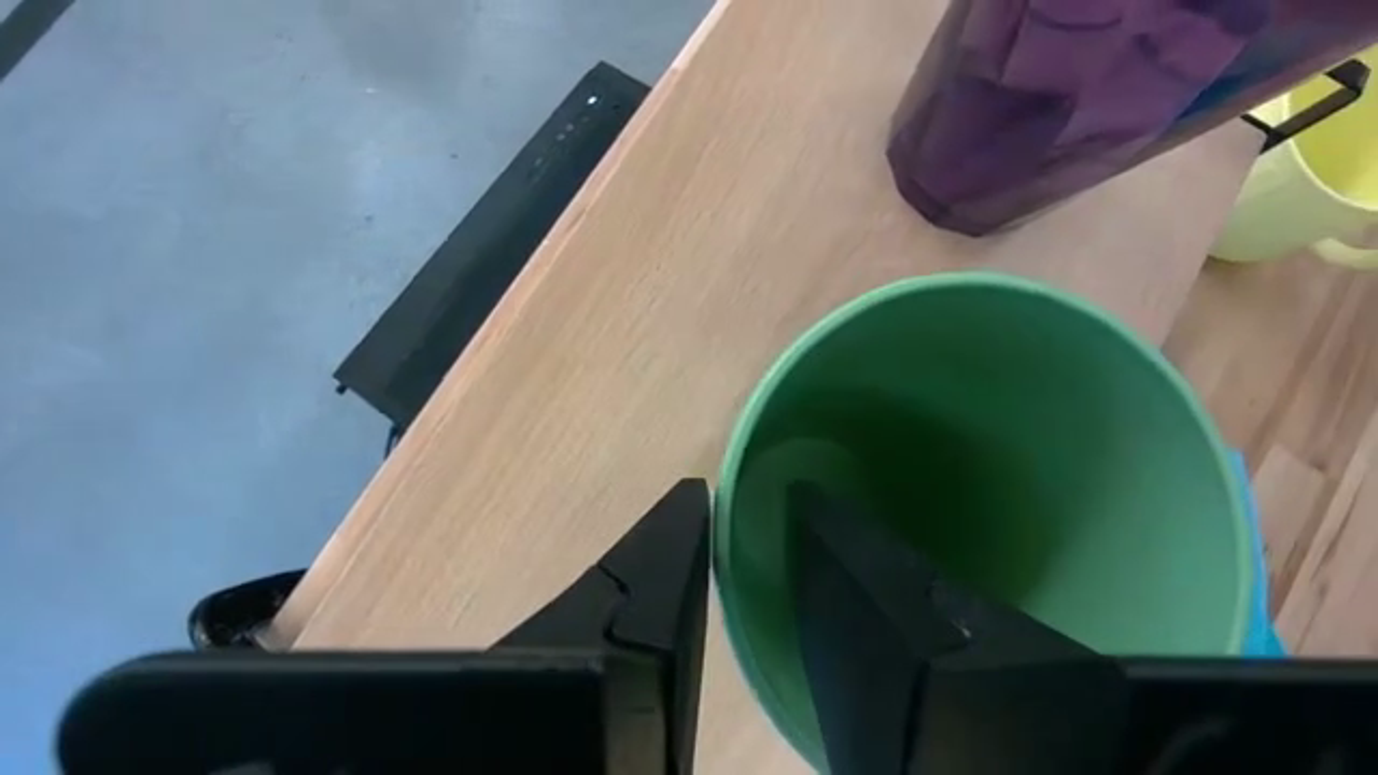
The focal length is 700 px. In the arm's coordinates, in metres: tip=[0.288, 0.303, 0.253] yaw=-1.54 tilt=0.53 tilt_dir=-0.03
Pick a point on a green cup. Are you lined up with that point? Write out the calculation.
Green cup: pixel (974, 407)
Where the gripper would land: (714, 517)
Offset right in the image ≈ 0.047 m
Offset up in the image ≈ 0.021 m
Image right, in the arm's axes = (cos(yaw), sin(yaw)) = (cos(-1.54), sin(-1.54)) = (0.031, -1.000)
Image up, in the arm's axes = (-sin(yaw), cos(yaw)) = (1.000, 0.031)
Move = offset right × image right + offset up × image up = 0.047 × (0.031, -1.000) + 0.021 × (1.000, 0.031) = (0.022, -0.046) m
New position = tip + move = (0.288, 0.303) + (0.022, -0.046) = (0.310, 0.257) m
Length of the move = √(0.022² + (-0.046)²) = 0.051 m
Lined up (within 0.02 m)? 0.051 ≥ 0.02, so no
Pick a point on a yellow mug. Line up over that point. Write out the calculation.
Yellow mug: pixel (1308, 196)
Where the gripper would land: (714, 517)
Offset right in the image ≈ 0.293 m
Offset up in the image ≈ 0.151 m
Image right, in the arm's axes = (cos(yaw), sin(yaw)) = (cos(-1.54), sin(-1.54)) = (0.031, -1.000)
Image up, in the arm's axes = (-sin(yaw), cos(yaw)) = (1.000, 0.031)
Move = offset right × image right + offset up × image up = 0.293 × (0.031, -1.000) + 0.151 × (1.000, 0.031) = (0.160, -0.288) m
New position = tip + move = (0.288, 0.303) + (0.160, -0.288) = (0.448, 0.015) m
Length of the move = √(0.160² + (-0.288)²) = 0.329 m
Lined up to begin with (within 0.02 m)? 0.329 ≥ 0.02, so no
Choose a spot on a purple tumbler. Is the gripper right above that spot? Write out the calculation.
Purple tumbler: pixel (1064, 87)
Where the gripper would land: (714, 517)
Offset right in the image ≈ 0.078 m
Offset up in the image ≈ 0.098 m
Image right, in the arm's axes = (cos(yaw), sin(yaw)) = (cos(-1.54), sin(-1.54)) = (0.031, -1.000)
Image up, in the arm's axes = (-sin(yaw), cos(yaw)) = (1.000, 0.031)
Move = offset right × image right + offset up × image up = 0.078 × (0.031, -1.000) + 0.098 × (1.000, 0.031) = (0.100, -0.075) m
New position = tip + move = (0.288, 0.303) + (0.100, -0.075) = (0.388, 0.228) m
Length of the move = √(0.100² + (-0.075)²) = 0.125 m
Lined up (within 0.02 m)? 0.125 ≥ 0.02, so no
